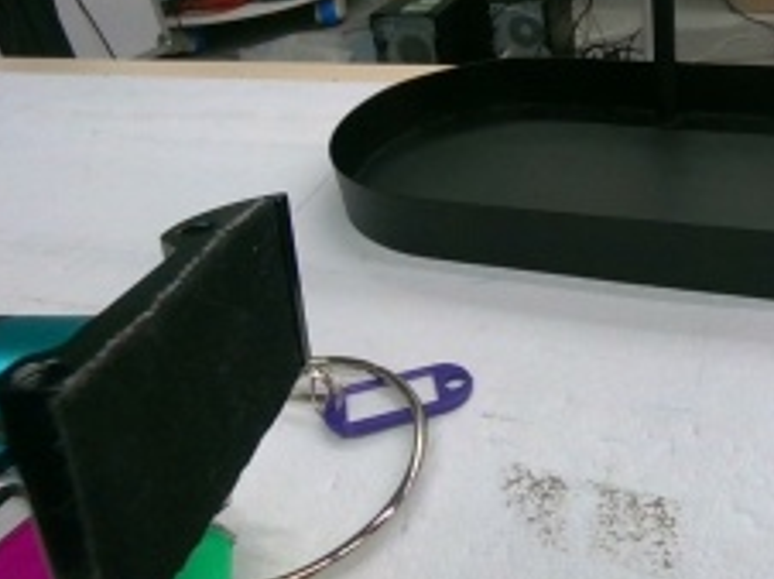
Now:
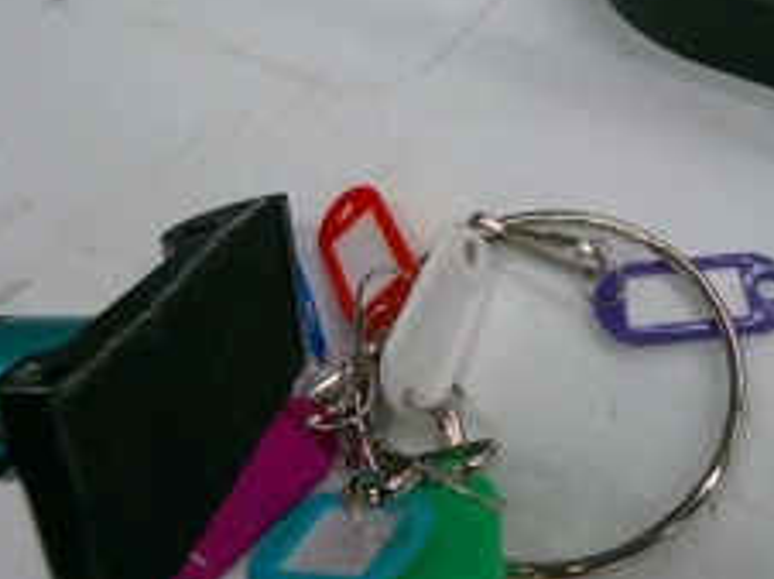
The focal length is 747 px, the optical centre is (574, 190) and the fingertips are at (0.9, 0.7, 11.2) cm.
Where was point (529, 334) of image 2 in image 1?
[274, 446]
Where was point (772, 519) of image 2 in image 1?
[446, 523]
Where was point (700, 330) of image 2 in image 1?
[401, 418]
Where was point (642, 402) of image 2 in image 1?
[356, 472]
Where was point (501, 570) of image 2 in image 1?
out of view
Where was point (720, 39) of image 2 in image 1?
[438, 235]
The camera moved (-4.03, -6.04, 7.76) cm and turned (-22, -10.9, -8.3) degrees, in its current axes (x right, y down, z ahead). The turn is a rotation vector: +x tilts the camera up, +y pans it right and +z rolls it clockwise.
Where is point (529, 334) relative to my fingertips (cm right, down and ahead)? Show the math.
Same point in image 1: (274, 446)
Lens distortion: small
With the camera's turn undone = (274, 446) rotated by (22, 10.9, 8.3) degrees = (429, 113)
Parallax in y = 113 − 334 = -221 px
Pixels from centre = 113 − 190 = -77 px
Depth = (focal length × move down − pixels from centre × move ahead) ÷ parallax = (747 × (-6.04) − (-77) × 7.76) ÷ (-221) = (-4511.88 − (-597.52)) ÷ (-221) = -3914.36 ÷ (-221) = 17.7 cm
Right of the camera = (x − centre x) × depth ÷ focal length = (529 − 574) × 17.7 ÷ 747 = -1.1 cm
Down from the camera = (y − centre y) × depth ÷ focal length = (334 − 190) × 17.7 ÷ 747 = 3.4 cm
From the fingertips = (right, down, depth) − fingertips = (-1.1, 3.4, 17.7) − (0.9, 0.7, 11.2) = (-2.0, 2.7, 6.5) cm
Between the fingers? no
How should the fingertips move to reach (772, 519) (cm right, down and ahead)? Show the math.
Same point in image 1: (446, 523)
Lens distortion: small
With the camera's turn undone = (446, 523) rotated by (22, 10.9, 8.3) degrees = (573, 204)
Parallax in y = 204 − 519 = -315 px
Pixels from centre = 204 − 190 = 14 px
Depth = (focal length × move down − pixels from centre × move ahead) ÷ parallax = (747 × (-6.04) − 14 × 7.76) ÷ (-315) = (-4511.88 − 108.64) ÷ (-315) = -4620.52 ÷ (-315) = 14.7 cm
Right of the camera = (x − centre x) × depth ÷ focal length = (772 − 574) × 14.7 ÷ 747 = 3.9 cm
Down from the camera = (y − centre y) × depth ÷ focal length = (519 − 190) × 14.7 ÷ 747 = 6.5 cm
From the fingertips = (right, down, depth) − fingertips = (3.9, 6.5, 14.7) − (0.9, 0.7, 11.2) = (3.0, 5.8, 3.5) cm
Between the fingers? no
